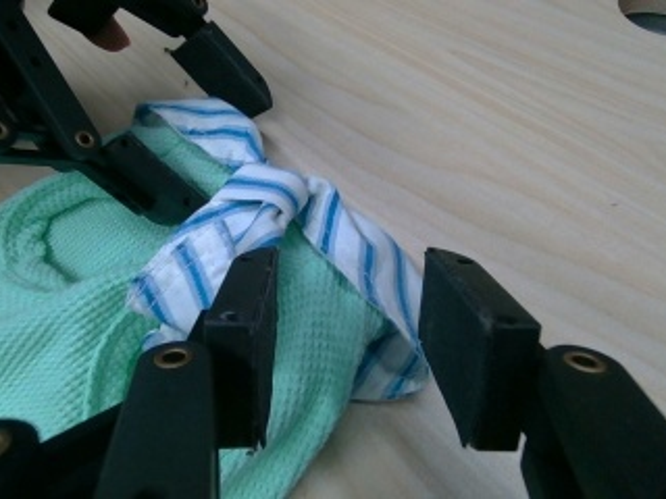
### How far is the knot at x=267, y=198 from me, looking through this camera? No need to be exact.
14 cm, roughly.

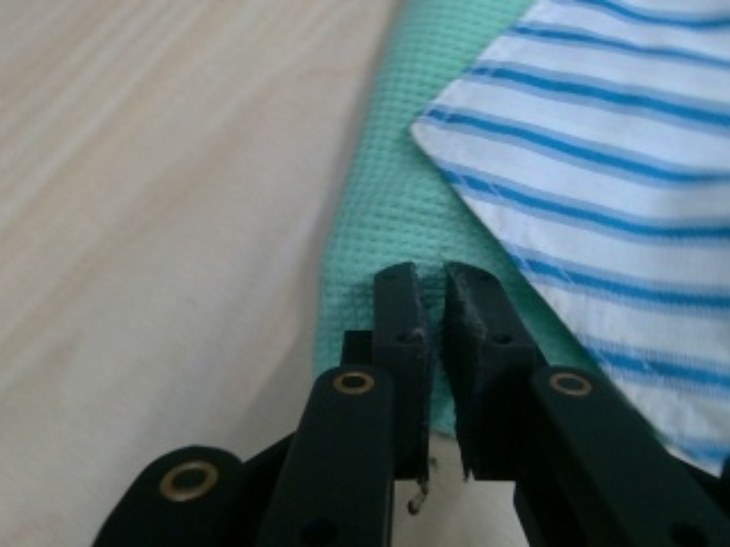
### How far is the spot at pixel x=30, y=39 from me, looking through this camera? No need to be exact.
14 cm, roughly.

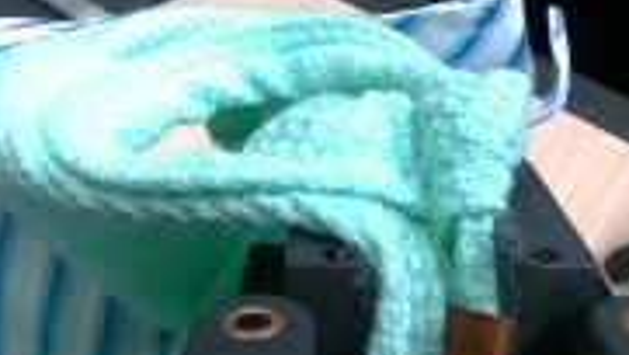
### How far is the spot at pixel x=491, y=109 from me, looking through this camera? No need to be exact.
9 cm, roughly.

